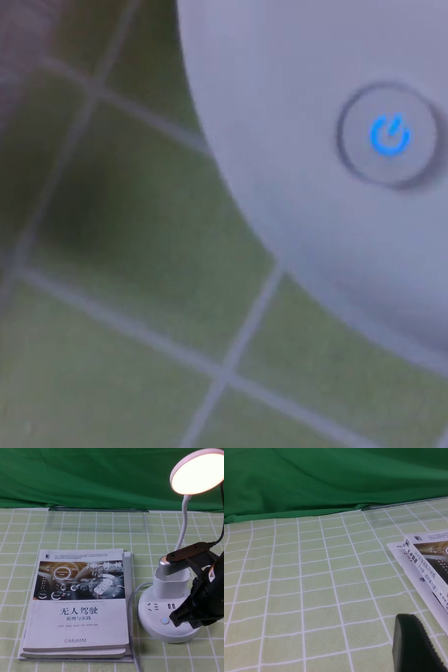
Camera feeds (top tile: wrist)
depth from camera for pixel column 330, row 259 15.2 cm
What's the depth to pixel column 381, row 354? 18.4 cm
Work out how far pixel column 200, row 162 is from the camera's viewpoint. 18.0 cm
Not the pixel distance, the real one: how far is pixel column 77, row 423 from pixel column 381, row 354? 6.6 cm
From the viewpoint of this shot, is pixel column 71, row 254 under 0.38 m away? yes
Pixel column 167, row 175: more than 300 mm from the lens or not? no
